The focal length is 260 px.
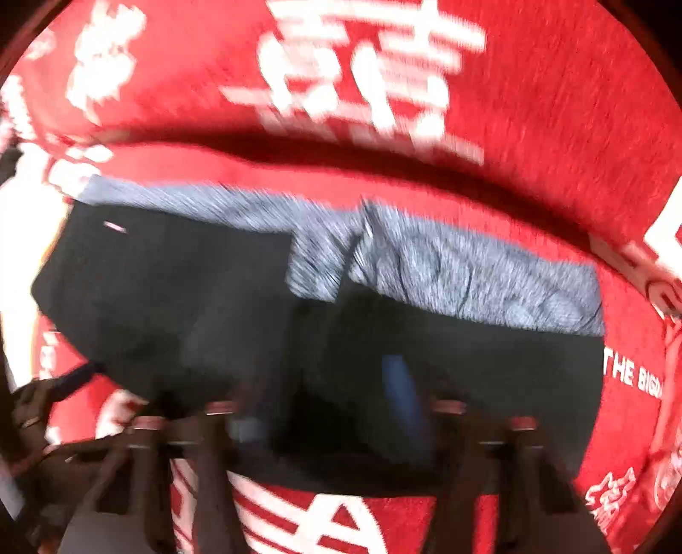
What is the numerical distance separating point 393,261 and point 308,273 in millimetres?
71

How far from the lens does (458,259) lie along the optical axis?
210 mm

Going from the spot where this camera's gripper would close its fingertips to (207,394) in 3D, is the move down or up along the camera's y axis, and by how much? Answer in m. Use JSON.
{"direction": "down", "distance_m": 0.052}

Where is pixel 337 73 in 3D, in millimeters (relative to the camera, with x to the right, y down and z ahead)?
(2, -161, 145)

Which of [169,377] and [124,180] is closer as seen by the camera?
[169,377]

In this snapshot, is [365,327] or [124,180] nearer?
[365,327]

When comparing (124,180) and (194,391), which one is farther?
(124,180)

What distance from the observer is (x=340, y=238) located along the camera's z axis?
22.6 centimetres

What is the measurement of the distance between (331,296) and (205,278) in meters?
0.12

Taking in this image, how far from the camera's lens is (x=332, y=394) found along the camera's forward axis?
190 mm

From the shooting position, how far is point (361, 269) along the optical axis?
21.6 cm

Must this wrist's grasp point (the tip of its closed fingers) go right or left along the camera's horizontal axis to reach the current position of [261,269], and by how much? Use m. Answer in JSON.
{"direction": "left", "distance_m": 0.065}

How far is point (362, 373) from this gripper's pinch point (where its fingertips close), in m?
0.07

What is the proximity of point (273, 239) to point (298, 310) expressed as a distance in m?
0.07

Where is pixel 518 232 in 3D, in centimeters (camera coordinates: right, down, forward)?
(18.5, -6.0, 21.2)

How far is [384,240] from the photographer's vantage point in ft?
0.72

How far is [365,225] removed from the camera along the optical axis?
0.744 feet

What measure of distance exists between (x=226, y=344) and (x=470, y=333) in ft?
0.67

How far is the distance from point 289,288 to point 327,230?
63 mm

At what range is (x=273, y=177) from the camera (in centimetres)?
24.8

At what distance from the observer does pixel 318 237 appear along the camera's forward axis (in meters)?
0.23

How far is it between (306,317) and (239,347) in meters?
0.06

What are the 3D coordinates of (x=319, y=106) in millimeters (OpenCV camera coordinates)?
(-12, -150, 175)

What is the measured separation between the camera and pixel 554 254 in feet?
0.66

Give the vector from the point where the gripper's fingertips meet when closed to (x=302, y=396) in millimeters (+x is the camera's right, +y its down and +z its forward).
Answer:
(-26, 44, 62)
